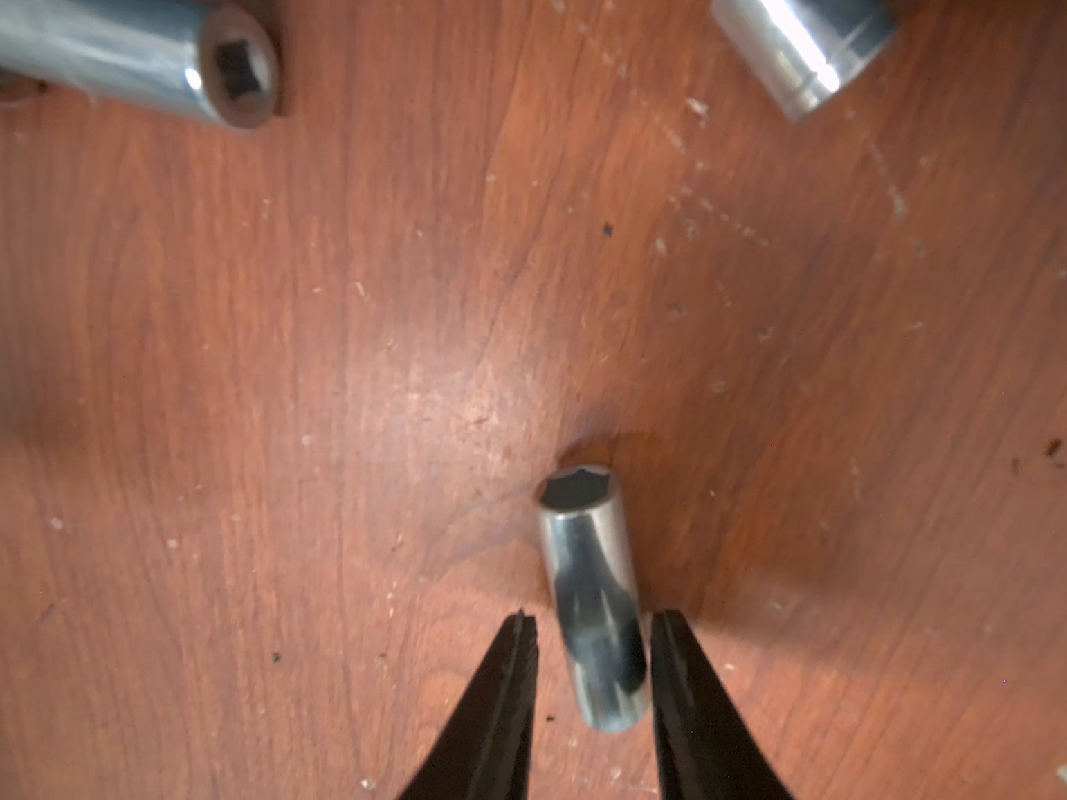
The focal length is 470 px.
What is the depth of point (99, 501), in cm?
11.2
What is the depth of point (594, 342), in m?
0.087
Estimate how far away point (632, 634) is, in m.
0.089
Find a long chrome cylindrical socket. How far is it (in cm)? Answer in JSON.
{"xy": [580, 507], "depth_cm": 8.1}
